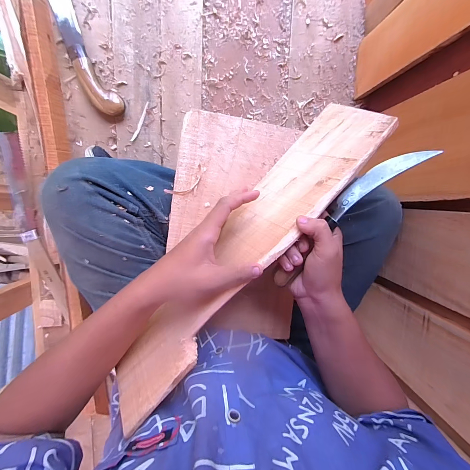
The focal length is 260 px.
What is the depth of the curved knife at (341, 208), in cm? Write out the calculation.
Opposite edges: (274, 281), (429, 150)
Physical size across the view ≈ 22.7 cm
Size in the image = √((429 − 274)² + (281 − 150)²) = 203 px
Depth = focal length × physical size / size in the image = 260 × 22.7 / 203 = 29.1 cm
